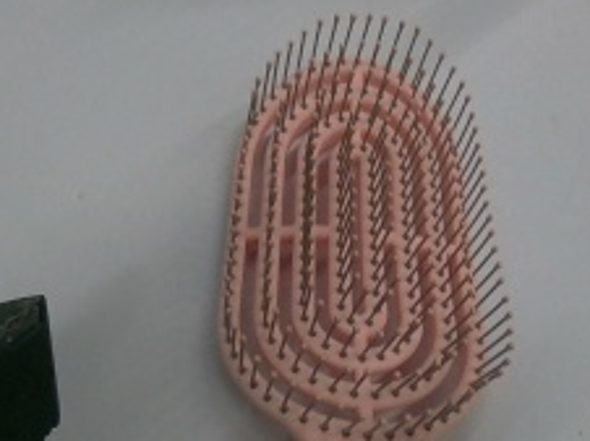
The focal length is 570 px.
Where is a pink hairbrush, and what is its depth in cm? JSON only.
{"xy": [366, 311], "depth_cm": 14.8}
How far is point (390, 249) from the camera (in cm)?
16.1
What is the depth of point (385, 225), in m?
0.16
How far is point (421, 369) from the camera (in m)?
0.14
